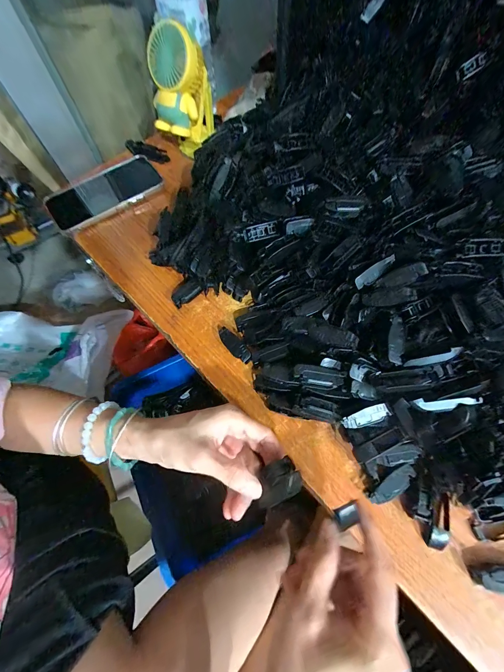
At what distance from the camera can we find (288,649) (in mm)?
163

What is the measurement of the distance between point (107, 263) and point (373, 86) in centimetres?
44.1

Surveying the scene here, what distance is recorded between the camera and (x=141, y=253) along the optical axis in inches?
15.06

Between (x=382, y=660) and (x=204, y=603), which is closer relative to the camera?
(x=382, y=660)

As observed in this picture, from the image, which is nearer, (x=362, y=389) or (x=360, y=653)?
(x=360, y=653)

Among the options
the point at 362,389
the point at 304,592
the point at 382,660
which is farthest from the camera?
the point at 362,389

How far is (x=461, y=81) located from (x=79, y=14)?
718 millimetres

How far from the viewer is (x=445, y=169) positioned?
296 millimetres

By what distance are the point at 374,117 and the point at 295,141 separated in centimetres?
13.3

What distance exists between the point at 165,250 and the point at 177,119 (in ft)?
0.611

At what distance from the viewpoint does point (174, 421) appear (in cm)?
24.7

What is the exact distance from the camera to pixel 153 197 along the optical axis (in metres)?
0.431

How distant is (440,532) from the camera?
0.248m

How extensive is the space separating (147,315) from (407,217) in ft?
1.025

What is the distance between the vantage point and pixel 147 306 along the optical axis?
35.6 centimetres

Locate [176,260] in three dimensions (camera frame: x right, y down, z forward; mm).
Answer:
(-92, -92, 344)

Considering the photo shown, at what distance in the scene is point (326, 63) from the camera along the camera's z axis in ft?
1.276

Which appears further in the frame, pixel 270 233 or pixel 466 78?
pixel 466 78

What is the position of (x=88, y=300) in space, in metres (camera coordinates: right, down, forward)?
(-0.578, -0.126, 0.997)

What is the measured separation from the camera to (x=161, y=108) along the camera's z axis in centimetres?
36.7

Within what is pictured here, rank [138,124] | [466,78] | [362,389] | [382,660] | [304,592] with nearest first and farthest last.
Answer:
[382,660]
[304,592]
[362,389]
[466,78]
[138,124]

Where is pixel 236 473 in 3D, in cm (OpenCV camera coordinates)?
(-1.2, 10.7, 21.9)

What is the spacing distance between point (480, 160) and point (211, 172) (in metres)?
0.310
